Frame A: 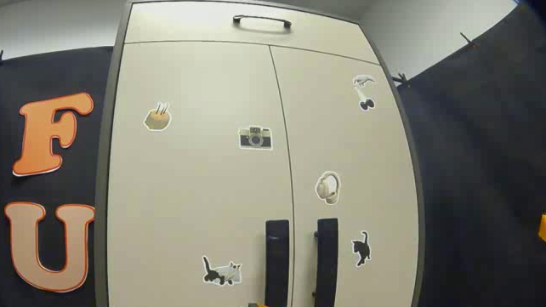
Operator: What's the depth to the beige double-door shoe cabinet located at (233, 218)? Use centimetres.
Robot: 33.7cm
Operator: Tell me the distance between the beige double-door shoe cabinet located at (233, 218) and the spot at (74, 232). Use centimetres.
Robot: 58.7cm
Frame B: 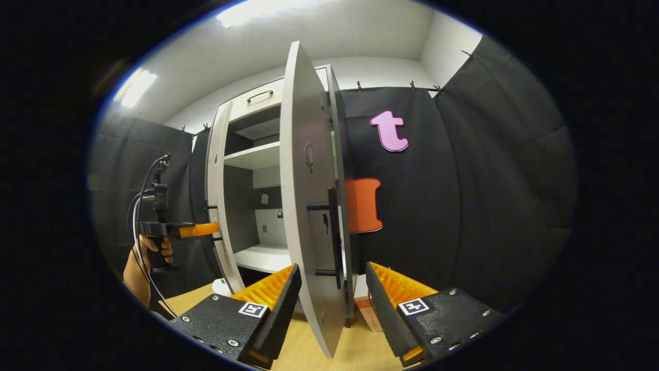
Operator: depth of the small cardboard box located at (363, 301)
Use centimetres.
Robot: 38.7cm
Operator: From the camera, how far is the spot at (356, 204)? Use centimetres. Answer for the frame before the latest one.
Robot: 39.2cm
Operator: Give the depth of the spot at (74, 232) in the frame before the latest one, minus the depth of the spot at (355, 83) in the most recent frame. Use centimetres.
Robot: -52.0cm
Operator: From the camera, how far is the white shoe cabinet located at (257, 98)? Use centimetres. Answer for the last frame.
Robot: 52.9cm
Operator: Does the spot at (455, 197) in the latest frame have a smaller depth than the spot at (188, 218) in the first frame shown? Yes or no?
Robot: no
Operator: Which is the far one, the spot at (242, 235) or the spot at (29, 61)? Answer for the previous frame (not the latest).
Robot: the spot at (29, 61)
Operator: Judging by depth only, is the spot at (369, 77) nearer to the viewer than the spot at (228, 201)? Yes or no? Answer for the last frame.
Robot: no
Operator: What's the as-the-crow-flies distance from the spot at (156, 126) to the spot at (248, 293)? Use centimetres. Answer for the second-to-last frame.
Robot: 28.9cm
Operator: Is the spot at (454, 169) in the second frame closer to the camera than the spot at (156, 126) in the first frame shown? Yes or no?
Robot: no
